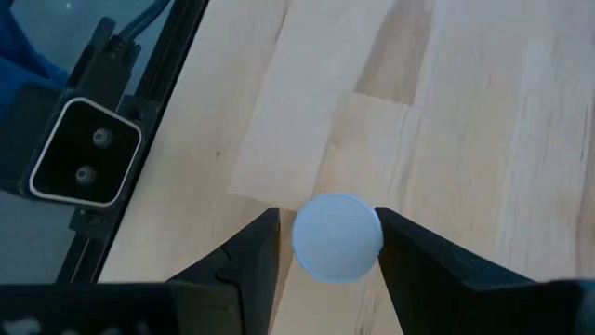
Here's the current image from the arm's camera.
1. Determine the distance from the white cap at (337,235) to pixel (497,169).
That's roughly 4.0 inches.
2. Determine the distance from pixel (427,263) to pixel (486,16).
That's roughly 6.2 inches.
3. Determine the distance from pixel (91,182) to pixel (14,165).
That's roughly 1.1 inches.
